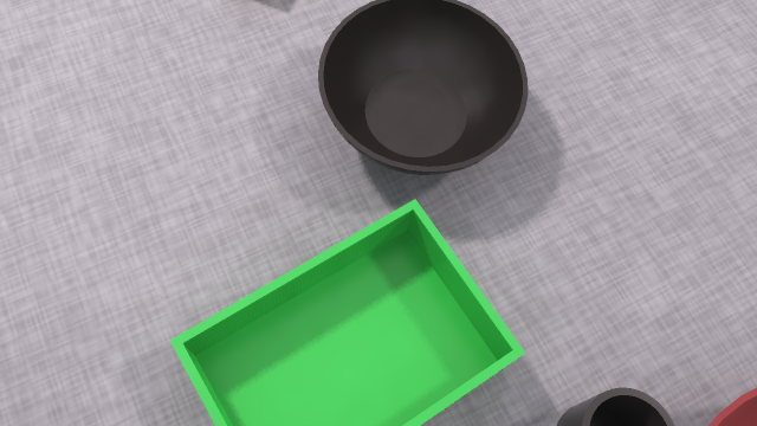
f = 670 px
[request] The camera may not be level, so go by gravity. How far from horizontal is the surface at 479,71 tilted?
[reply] about 51 degrees
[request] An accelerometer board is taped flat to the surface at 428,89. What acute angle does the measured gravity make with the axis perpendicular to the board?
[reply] about 0 degrees
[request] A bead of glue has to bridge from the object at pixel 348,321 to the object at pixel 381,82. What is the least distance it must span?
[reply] about 1.5 cm
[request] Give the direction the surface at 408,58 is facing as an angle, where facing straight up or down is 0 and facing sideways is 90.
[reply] about 40 degrees
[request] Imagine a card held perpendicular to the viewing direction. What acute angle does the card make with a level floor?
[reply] about 23 degrees
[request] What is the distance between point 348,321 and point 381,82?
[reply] about 15.2 cm
